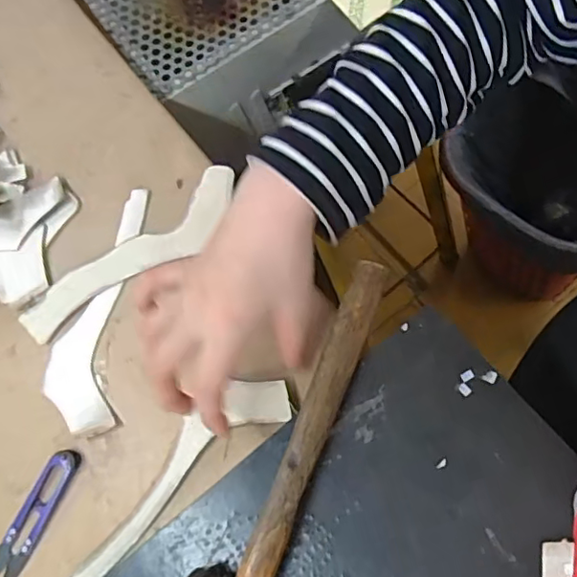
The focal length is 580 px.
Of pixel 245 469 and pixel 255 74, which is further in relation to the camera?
pixel 255 74

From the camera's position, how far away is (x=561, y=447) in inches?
12.71

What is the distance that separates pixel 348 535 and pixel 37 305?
11.41 inches

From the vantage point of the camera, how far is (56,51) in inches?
22.40

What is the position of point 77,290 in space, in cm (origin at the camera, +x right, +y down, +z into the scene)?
(-15.1, 0.2, 47.3)

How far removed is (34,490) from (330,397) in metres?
0.22

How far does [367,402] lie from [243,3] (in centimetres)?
40.0

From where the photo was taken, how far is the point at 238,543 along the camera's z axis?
0.36 metres

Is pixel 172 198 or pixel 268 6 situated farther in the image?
pixel 268 6

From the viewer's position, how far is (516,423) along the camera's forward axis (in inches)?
13.32

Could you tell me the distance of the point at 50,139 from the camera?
0.53m

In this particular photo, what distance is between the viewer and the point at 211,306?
350 mm

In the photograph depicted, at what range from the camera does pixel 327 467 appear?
0.36m

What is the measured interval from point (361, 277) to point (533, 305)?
770mm

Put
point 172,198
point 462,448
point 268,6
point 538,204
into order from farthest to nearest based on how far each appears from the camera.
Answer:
point 538,204 > point 268,6 > point 172,198 > point 462,448

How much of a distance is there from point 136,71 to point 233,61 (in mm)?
86

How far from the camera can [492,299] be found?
3.419 feet

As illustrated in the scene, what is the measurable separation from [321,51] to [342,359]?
35.8 cm

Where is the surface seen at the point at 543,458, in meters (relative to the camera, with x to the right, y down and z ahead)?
(0.156, 0.104, 0.327)

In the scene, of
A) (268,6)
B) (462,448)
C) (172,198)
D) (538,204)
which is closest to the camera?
(462,448)

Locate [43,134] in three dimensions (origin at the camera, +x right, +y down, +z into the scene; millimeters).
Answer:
(-196, -128, 536)

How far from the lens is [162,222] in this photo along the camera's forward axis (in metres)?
0.48

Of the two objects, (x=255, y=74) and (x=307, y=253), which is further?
(x=255, y=74)
